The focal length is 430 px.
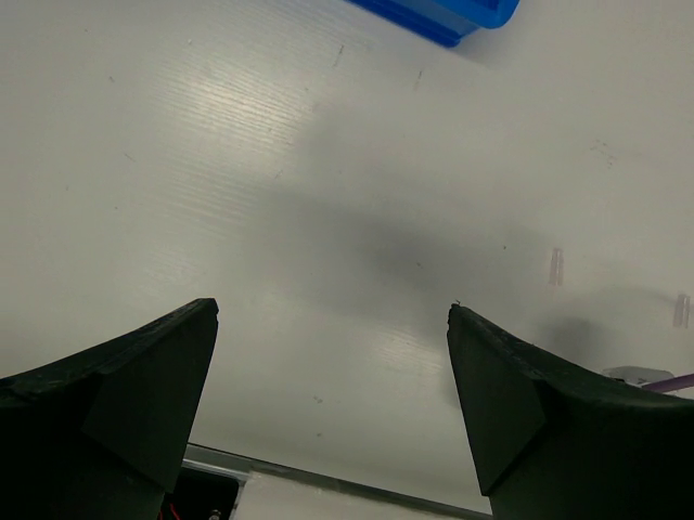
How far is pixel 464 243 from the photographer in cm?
37.4

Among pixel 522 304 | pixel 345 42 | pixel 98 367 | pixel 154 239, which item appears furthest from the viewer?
pixel 522 304

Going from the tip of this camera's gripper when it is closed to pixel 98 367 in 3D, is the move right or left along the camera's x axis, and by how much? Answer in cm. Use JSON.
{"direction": "left", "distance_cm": 4.5}

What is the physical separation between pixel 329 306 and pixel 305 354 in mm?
53

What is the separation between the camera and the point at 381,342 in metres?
0.395

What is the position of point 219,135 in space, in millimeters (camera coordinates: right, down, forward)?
(-100, -100, 333)

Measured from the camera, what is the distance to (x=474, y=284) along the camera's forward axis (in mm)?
386

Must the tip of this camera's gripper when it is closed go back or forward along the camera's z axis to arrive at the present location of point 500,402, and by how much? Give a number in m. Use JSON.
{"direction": "back", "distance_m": 0.054}

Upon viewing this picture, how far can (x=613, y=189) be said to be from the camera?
0.370 meters

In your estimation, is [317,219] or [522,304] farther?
[522,304]

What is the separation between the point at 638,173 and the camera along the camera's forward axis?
14.51 inches

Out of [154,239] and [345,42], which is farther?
[154,239]

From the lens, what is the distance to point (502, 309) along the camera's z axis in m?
0.395

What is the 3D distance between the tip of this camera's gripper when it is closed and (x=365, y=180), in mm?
221

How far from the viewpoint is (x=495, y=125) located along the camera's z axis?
1.139ft

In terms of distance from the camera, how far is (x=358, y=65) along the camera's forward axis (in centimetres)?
32.6

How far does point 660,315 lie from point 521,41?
0.292m

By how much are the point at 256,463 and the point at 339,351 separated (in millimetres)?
148

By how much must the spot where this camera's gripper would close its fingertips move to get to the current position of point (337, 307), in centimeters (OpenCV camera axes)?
(-0.2, 2.2, 23.2)

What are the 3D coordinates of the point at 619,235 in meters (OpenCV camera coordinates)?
(0.248, -0.026, 0.383)

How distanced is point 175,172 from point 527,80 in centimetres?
29.2

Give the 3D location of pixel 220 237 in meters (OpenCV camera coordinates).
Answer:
(-0.106, -0.022, 0.356)

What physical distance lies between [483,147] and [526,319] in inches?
6.52

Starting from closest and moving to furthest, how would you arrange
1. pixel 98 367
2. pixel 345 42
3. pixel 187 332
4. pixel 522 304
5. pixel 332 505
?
pixel 98 367 < pixel 187 332 < pixel 345 42 < pixel 522 304 < pixel 332 505

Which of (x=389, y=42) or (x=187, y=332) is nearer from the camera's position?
(x=187, y=332)

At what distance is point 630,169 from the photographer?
1.203ft

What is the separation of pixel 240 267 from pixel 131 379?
27.6 cm
